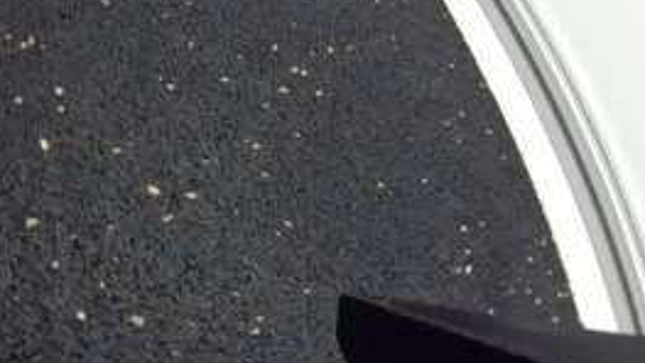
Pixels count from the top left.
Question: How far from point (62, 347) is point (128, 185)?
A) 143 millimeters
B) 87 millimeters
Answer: B) 87 millimeters

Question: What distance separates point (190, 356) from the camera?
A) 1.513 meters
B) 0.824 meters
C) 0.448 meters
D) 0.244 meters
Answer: D) 0.244 meters

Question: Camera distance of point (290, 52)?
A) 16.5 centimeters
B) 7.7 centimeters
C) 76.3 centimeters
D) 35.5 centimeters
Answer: D) 35.5 centimeters

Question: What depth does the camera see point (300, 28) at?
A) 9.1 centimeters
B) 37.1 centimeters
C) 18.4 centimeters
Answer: B) 37.1 centimeters

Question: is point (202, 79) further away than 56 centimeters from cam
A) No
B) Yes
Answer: A) No

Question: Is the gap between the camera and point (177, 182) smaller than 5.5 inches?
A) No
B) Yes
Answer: A) No

